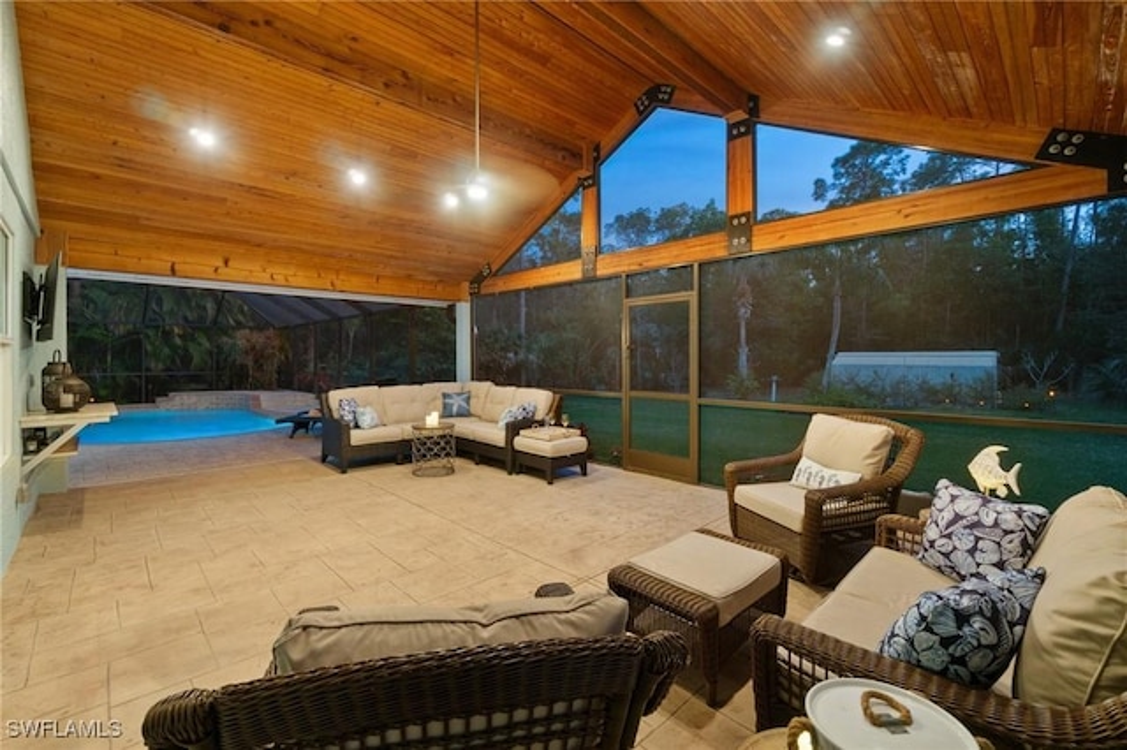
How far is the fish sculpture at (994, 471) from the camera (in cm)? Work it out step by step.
Edges: (966, 467), (1022, 467)
Actual size ≈ 28.6 cm
Apparent size = 1022 - 966 = 56 px
Focal length ≈ 490 px
Depth = focal length * actual size / apparent size = 490 * 28.6 / 56 = 250.2 cm
